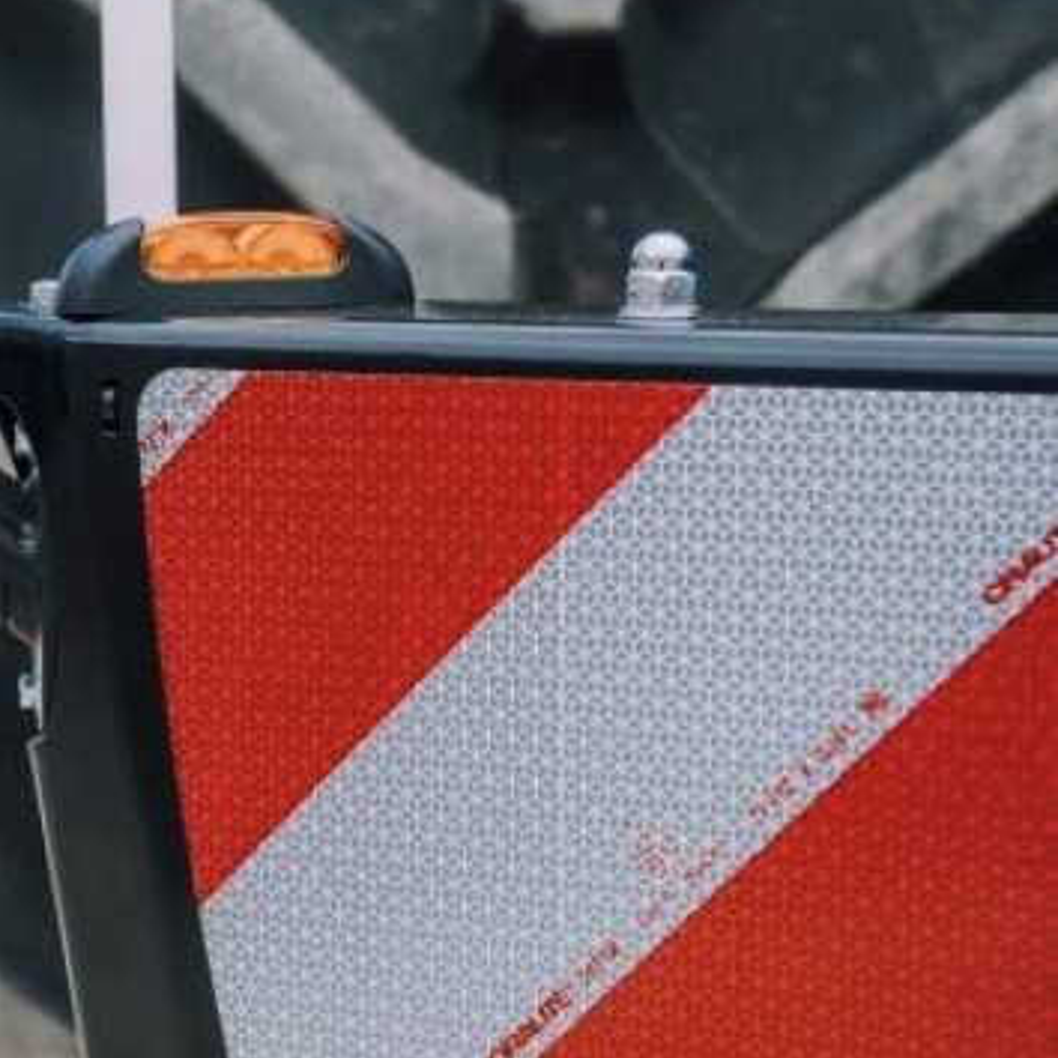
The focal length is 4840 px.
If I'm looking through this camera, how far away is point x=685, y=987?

Roughly 1.27 m.

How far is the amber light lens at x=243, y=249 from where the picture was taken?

1.30 m, roughly.

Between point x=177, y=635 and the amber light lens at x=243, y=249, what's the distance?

About 0.11 m apart.

